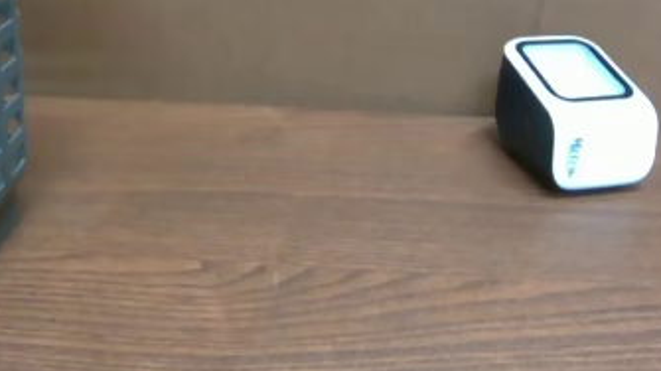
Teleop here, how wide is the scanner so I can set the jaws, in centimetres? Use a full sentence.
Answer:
For the scanner, the width is 12.3 cm.
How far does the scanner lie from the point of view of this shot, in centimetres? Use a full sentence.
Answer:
The range from the camera to the scanner is 46.7 cm.
